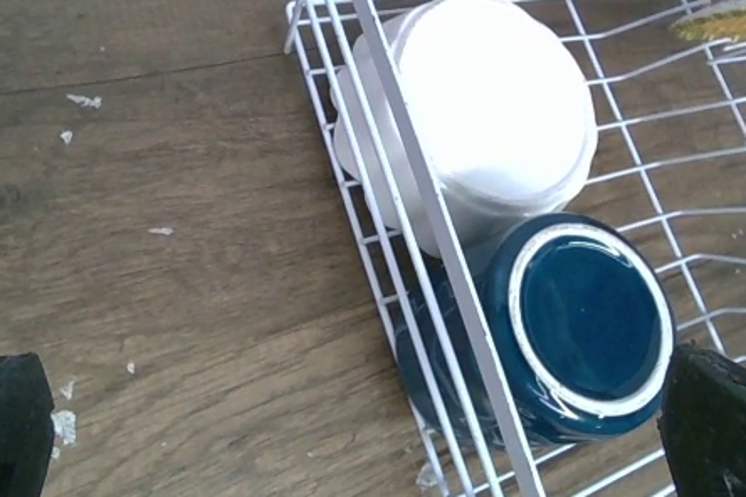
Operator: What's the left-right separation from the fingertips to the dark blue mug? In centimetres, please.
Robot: 8.2 cm right
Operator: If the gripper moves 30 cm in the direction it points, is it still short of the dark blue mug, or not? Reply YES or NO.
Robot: NO
